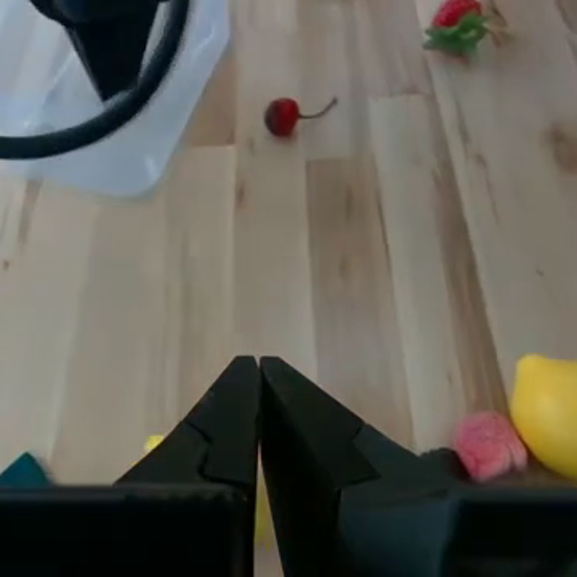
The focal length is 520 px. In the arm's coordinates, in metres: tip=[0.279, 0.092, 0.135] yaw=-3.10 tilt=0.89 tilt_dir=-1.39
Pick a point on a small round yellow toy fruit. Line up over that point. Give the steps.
Small round yellow toy fruit: pixel (576, 415)
Spot straight below the gripper: (299, 496)
Offset right in the picture ≈ 0.113 m
Offset up in the picture ≈ 0.022 m
Picture right, in the arm's axes = (cos(yaw), sin(yaw)) = (cos(-3.10), sin(-3.10)) = (-0.999, -0.042)
Picture up, in the arm's axes = (-sin(yaw), cos(yaw)) = (0.042, -0.999)
Move = offset right × picture right + offset up × picture up = 0.113 × (-0.999, -0.042) + 0.022 × (0.042, -0.999) = (-0.112, -0.027) m
Goal = tip + move = (0.279, 0.092) + (-0.112, -0.027) = (0.167, 0.065) m
Length of the move = √((-0.112)² + (-0.027)²) = 0.115 m
Lined up before moving (within 0.02 m)? 0.115 ≥ 0.02, so no
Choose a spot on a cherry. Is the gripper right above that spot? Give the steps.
Cherry: pixel (284, 114)
Spot straight below the gripper: (299, 496)
Offset right in the picture ≈ 0.009 m (measured in the arm's xy plane; from this camera angle, the point appears left of the landing spot)
Offset up in the picture ≈ 0.226 m
Picture right, in the arm's axes = (cos(yaw), sin(yaw)) = (cos(-3.10), sin(-3.10)) = (-0.999, -0.042)
Picture up, in the arm's axes = (-sin(yaw), cos(yaw)) = (0.042, -0.999)
Move = offset right × picture right + offset up × picture up = 0.009 × (-0.999, -0.042) + 0.226 × (0.042, -0.999) = (0.001, -0.226) m
Goal = tip + move = (0.279, 0.092) + (0.001, -0.226) = (0.280, -0.134) m
Length of the move = √(0.001² + (-0.226)²) = 0.226 m
Lined up (within 0.02 m)? 0.226 ≥ 0.02, so no
